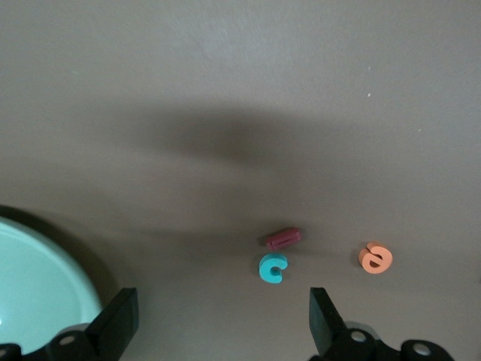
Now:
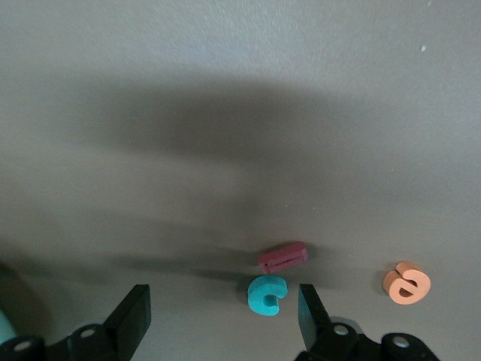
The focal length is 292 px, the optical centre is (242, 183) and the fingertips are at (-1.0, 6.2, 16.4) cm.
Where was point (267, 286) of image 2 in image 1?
[273, 260]
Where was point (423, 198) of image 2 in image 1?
[382, 194]
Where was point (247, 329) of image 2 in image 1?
[259, 294]
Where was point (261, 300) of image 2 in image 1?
[269, 271]
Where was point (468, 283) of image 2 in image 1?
[421, 257]
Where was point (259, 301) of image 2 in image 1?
[267, 271]
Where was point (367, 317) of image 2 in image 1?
[347, 284]
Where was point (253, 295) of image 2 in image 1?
[262, 267]
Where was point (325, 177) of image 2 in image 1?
[311, 180]
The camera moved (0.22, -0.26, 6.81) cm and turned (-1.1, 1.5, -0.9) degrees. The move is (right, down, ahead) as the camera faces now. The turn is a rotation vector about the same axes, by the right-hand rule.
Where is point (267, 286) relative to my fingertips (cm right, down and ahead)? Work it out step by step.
Same point in image 1: (273, 260)
Lens distortion: small
With the camera's turn undone = (273, 260) rotated by (1.1, -1.5, 0.9) degrees = (264, 254)
Parallax in y = 254 - 286 = -32 px
Pixels from centre = 254 - 183 = 71 px
Depth = (focal length * move down - pixels from centre * move ahead) / parallax = (292 * (-0.26) - 71 * 6.81) / (-32) = (-75.92 - 483.51) / (-32) = -559.43 / (-32) = 17.5 cm
Right of the camera = (x - centre x) * depth / focal length = (267 - 242) * 17.5 / 292 = 1.5 cm
Down from the camera = (y - centre y) * depth / focal length = (286 - 183) * 17.5 / 292 = 6.2 cm
Offset = (right, down, depth) - fingertips = (1.5, 6.2, 17.5) - (-1.0, 6.2, 16.4) = (2.5, 0.0, 1.1) cm
Between the fingers? maybe
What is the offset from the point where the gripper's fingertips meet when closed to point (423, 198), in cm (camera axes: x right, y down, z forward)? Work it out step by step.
Same point in image 1: (382, 194)
Lens distortion: small
With the camera's turn undone = (382, 194) rotated by (1.1, -1.5, 0.9) degrees = (372, 190)
Parallax in x = 372 - 423 = -51 px
Pixels from centre = 372 - 242 = 130 px
Depth = (focal length * move right - pixels from centre * move ahead) / parallax = (292 * 0.22 - 130 * 6.81) / (-51) = (64.24 - 885.3) / (-51) = -821.06 / (-51) = 16.1 cm
Right of the camera = (x - centre x) * depth / focal length = (423 - 242) * 16.1 / 292 = 10.0 cm
Down from the camera = (y - centre y) * depth / focal length = (198 - 183) * 16.1 / 292 = 0.8 cm
Offset = (right, down, depth) - fingertips = (10.0, 0.8, 16.1) - (-1.0, 6.2, 16.4) = (11.0, -5.4, -0.3) cm
Between the fingers? no
